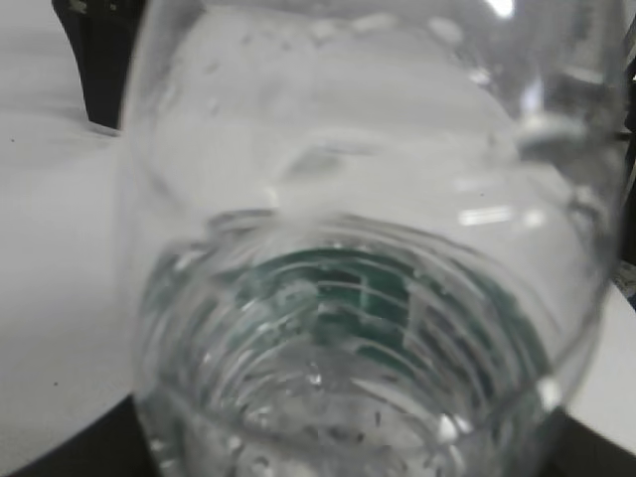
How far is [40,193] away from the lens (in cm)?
24.1

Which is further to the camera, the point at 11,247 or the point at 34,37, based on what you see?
the point at 34,37

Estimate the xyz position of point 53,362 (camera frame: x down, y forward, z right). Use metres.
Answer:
(0.048, 0.169, -0.091)

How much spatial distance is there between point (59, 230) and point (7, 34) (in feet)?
0.875

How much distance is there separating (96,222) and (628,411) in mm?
247

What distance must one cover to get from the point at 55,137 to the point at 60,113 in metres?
0.031

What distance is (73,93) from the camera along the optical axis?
1.084ft

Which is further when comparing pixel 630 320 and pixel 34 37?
pixel 34 37

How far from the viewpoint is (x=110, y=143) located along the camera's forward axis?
28.8 centimetres

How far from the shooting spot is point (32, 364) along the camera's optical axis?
16.7 centimetres

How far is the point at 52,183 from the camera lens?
249 mm

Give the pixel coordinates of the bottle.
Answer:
[349,297]

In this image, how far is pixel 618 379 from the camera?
21.8cm

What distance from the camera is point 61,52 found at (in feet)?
1.257

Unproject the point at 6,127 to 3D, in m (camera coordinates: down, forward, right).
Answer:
(-0.054, 0.284, -0.179)

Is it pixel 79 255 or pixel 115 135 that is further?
pixel 115 135

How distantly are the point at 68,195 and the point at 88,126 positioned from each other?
0.242 feet

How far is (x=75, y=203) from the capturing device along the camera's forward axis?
0.786 ft
